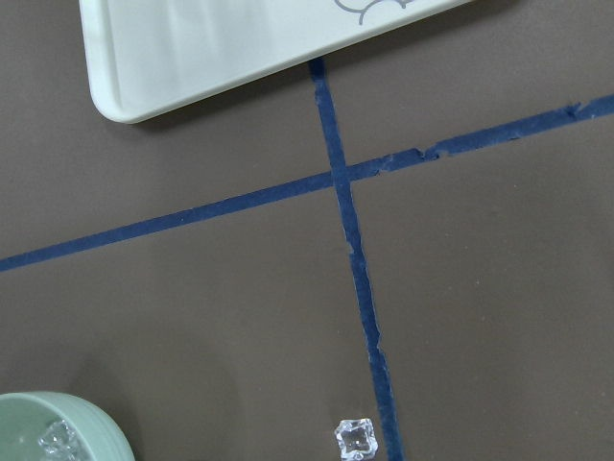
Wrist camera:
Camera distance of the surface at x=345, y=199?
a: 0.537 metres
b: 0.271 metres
b
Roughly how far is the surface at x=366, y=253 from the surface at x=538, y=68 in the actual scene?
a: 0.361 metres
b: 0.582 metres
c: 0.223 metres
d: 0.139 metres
d
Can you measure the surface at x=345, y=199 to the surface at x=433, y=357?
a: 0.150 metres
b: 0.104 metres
b
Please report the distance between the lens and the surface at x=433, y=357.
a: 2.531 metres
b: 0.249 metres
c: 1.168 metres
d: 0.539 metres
b
